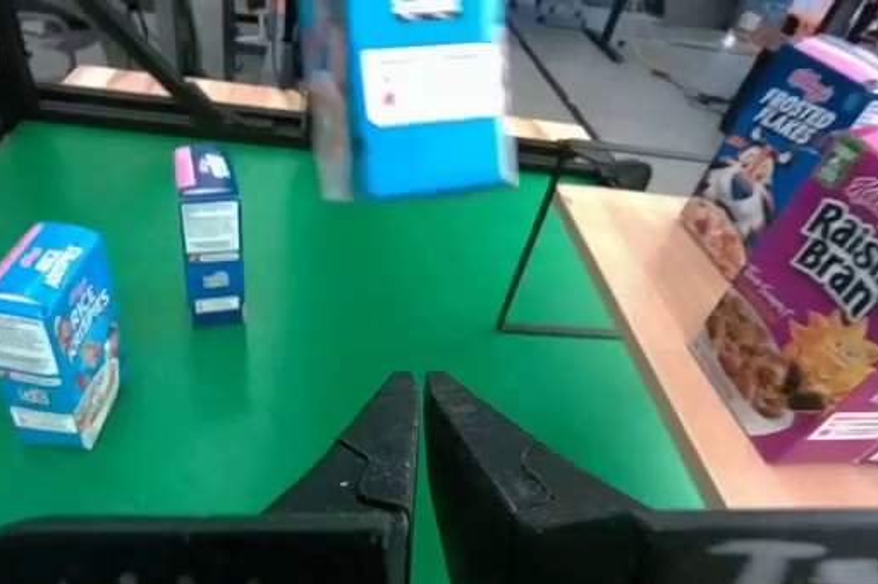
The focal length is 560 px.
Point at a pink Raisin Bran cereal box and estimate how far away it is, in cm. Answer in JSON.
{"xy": [818, 320], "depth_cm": 21.5}
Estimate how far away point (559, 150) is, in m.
0.780
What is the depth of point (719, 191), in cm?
35.4
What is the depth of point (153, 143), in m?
0.669
